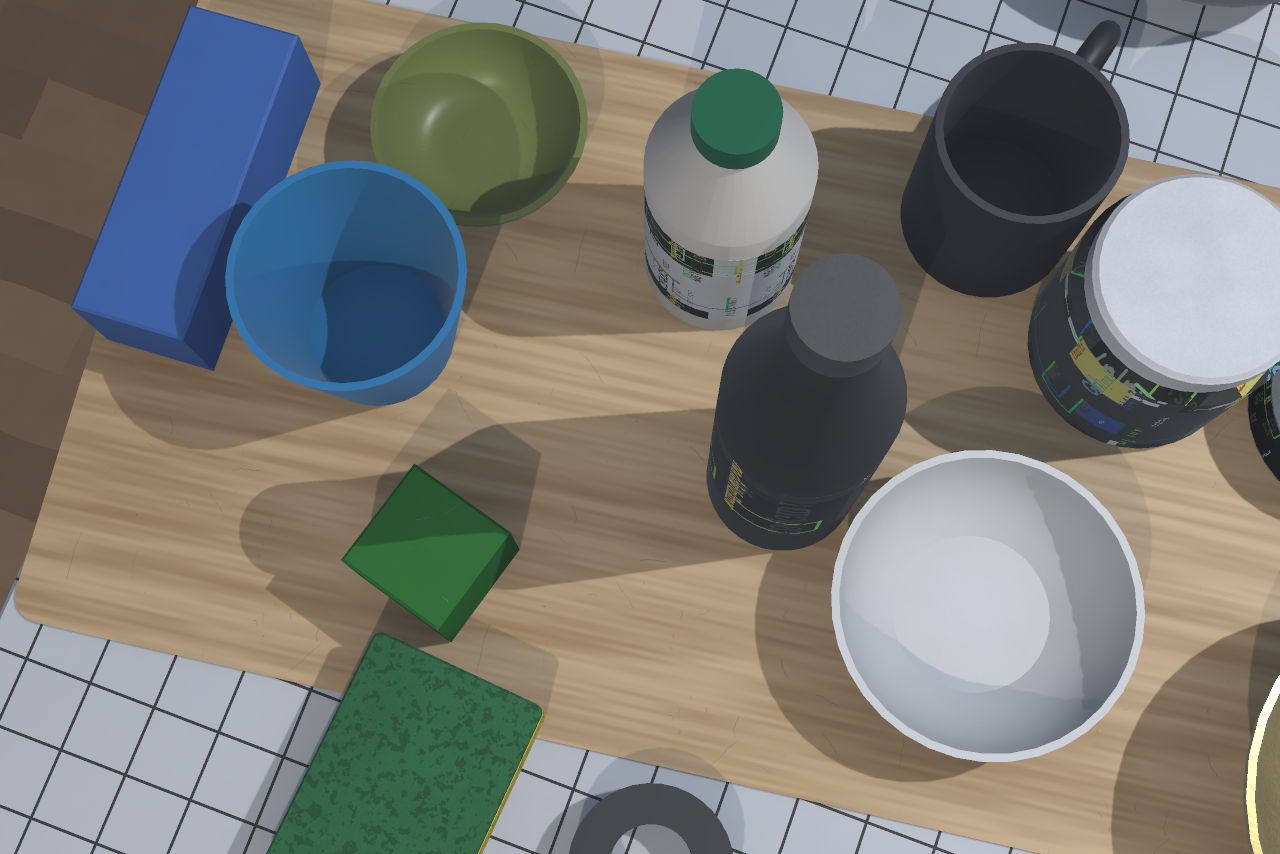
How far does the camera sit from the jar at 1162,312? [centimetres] 58.3 centimeters, roughly.
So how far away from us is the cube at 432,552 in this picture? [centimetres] The camera is 61.8 centimeters from the cube at 432,552.
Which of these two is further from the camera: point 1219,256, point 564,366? The farther one is point 564,366.
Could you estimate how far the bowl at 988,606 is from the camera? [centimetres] Looks like 65.3 centimeters.
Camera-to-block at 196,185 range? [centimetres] Around 64.8 centimeters.
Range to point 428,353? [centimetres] About 60.2 centimeters from the camera.
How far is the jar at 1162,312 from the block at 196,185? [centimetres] roughly 36.4 centimeters
